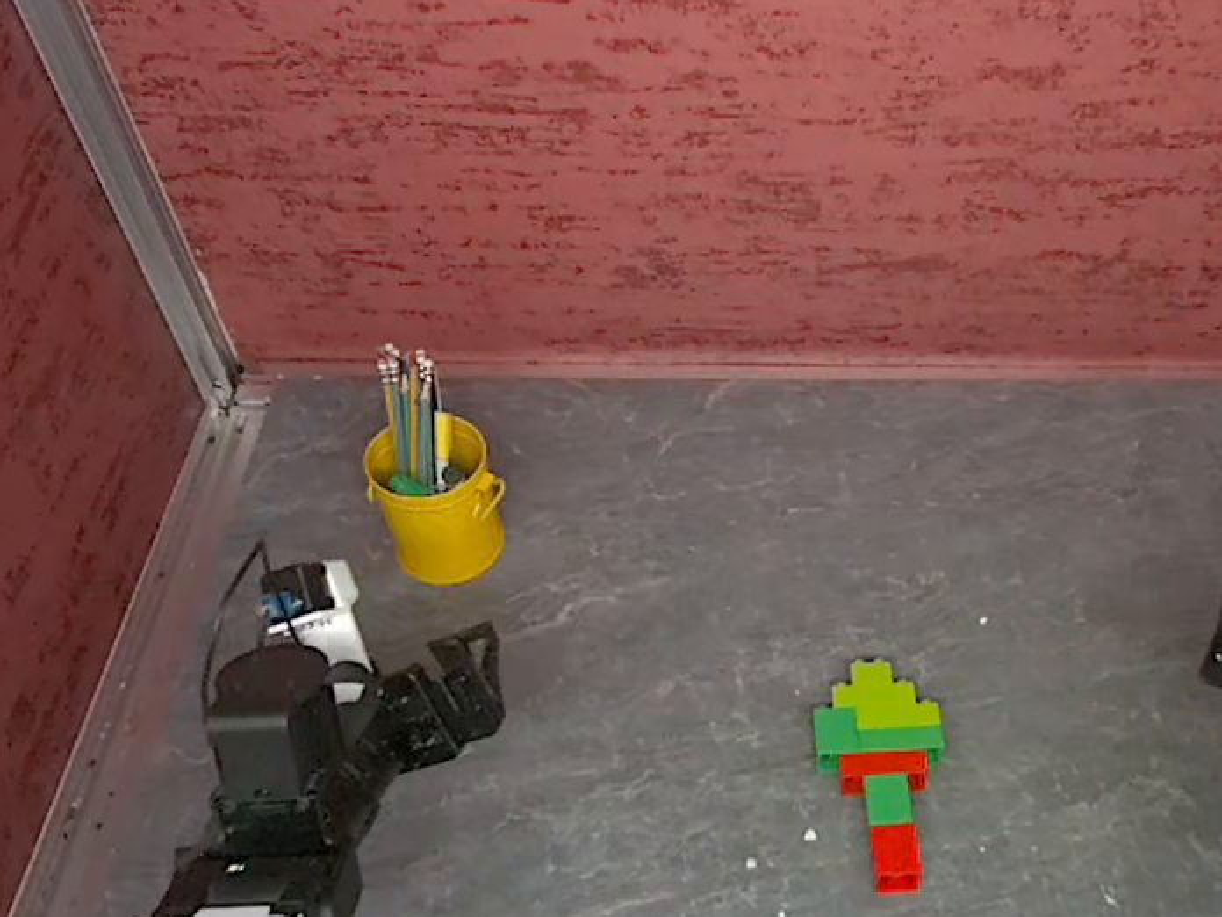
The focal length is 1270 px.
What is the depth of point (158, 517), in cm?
118.4
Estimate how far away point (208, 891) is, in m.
0.62
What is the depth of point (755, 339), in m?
1.24
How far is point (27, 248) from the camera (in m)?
0.96
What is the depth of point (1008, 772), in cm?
97.1
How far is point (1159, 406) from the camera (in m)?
1.22
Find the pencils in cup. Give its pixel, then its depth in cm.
(413, 418), 100.3 cm
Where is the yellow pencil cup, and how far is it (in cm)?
(448, 515), 101.4 cm
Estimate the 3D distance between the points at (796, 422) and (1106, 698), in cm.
38.2
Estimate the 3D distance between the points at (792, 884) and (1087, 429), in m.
0.52
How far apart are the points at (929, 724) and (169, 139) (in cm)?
79.2
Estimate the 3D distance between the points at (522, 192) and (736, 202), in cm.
18.5
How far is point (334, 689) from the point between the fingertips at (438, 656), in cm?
18.3
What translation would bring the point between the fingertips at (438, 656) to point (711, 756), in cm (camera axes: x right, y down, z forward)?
18.3, 9.1, 10.8
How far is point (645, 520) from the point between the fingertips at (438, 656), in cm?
28.8
